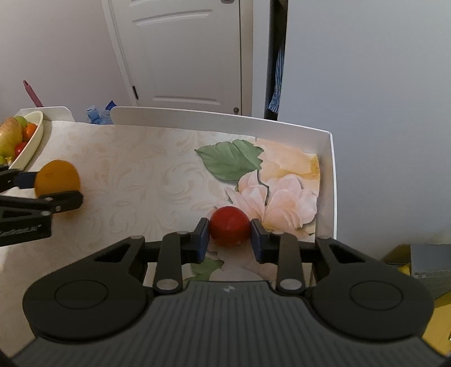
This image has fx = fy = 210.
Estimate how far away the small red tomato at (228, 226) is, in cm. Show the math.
Physical span ≈ 2.8 cm
Endpoints: (220, 207), (237, 244)
Apparent span = sqrt((237 - 220)^2 + (244 - 207)^2) = 41 px
Distance = focal length * physical span / apparent span = 210 * 2.8 / 41 = 14.3 cm
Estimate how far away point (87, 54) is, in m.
0.856
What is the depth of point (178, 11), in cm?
80.8
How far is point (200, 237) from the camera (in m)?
0.105
